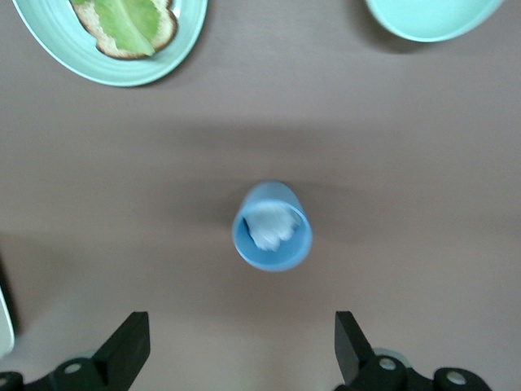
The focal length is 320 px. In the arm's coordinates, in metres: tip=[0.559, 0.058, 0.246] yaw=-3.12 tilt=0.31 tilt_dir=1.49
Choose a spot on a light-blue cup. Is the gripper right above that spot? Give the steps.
Light-blue cup: at (270, 191)
Where the gripper would land: (260, 170)
Error right in the picture ≈ 0.013 m
Error up in the picture ≈ -0.007 m
Picture right, in the arm's axes = (cos(yaw), sin(yaw)) = (cos(-3.12), sin(-3.12)) = (-1.000, -0.022)
Picture up, in the arm's axes = (-sin(yaw), cos(yaw)) = (0.022, -1.000)
Move = error right × picture right + error up × picture up = 0.013 × (-1.000, -0.022) + (-0.007) × (0.022, -1.000) = (-0.013, 0.007) m
Goal = tip + move = (0.559, 0.058) + (-0.013, 0.007) = (0.546, 0.065) m
Length of the move = √((-0.013)² + 0.007²) = 0.015 m
Lined up (within 0.02 m)? 0.015 < 0.02, so yes
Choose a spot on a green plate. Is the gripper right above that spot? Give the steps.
Green plate: at (51, 20)
Where the gripper would land: (260, 170)
Error right in the picture ≈ -0.218 m
Error up in the picture ≈ 0.172 m
Picture right, in the arm's axes = (cos(yaw), sin(yaw)) = (cos(-3.12), sin(-3.12)) = (-1.000, -0.022)
Picture up, in the arm's axes = (-sin(yaw), cos(yaw)) = (0.022, -1.000)
Move = error right × picture right + error up × picture up = -0.218 × (-1.000, -0.022) + 0.172 × (0.022, -1.000) = (0.222, -0.167) m
Goal = tip + move = (0.559, 0.058) + (0.222, -0.167) = (0.781, -0.109) m
Length of the move = √(0.222² + (-0.167)²) = 0.278 m
Lined up (within 0.02 m)? 0.278 ≥ 0.02, so no
